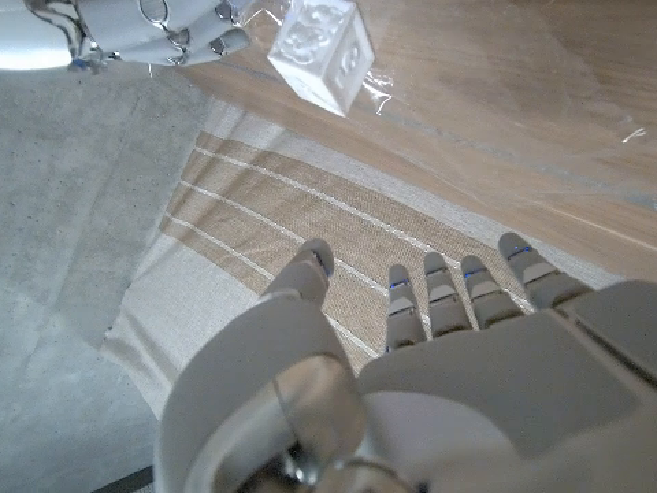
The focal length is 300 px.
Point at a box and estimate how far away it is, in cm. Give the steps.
Pixel: (318, 56)
Edge pixels: (282, 28), (368, 69)
Apparent span = sqrt((368 - 282)^2 + (69 - 28)^2) = 95 px
Real span: about 6.8 cm
Depth = focal length * real span / apparent span = 300 * 6.8 / 95 = 21.5 cm
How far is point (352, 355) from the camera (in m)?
0.586
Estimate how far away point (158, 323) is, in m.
0.886
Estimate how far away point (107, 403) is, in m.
1.113
